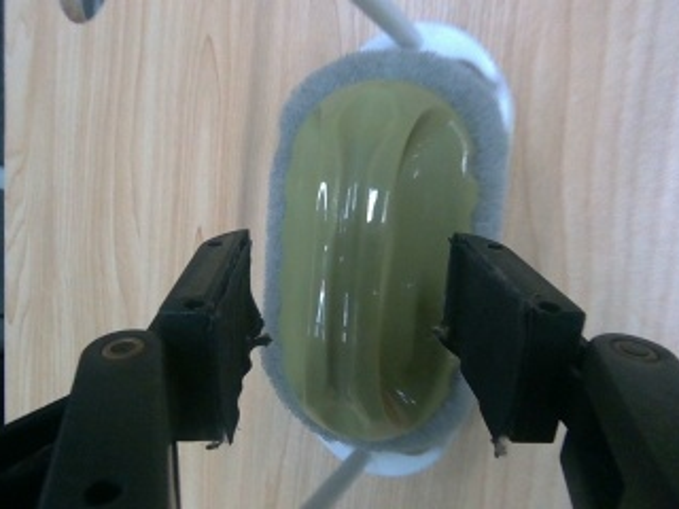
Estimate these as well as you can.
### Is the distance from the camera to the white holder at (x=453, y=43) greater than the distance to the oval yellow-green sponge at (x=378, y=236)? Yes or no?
Yes.

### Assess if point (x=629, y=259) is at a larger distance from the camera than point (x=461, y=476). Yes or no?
No.

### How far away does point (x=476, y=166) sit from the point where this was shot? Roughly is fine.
Maybe 142mm.

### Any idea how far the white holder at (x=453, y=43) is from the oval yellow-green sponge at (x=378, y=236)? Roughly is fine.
Roughly 85mm in a straight line.

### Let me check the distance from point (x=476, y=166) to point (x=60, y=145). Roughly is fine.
Roughly 266mm in a straight line.

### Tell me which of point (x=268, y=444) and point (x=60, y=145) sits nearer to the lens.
Point (x=268, y=444) sits closer.

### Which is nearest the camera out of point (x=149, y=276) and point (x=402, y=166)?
Point (x=402, y=166) sits closer.

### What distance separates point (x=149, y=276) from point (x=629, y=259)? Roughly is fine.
About 230mm apart.

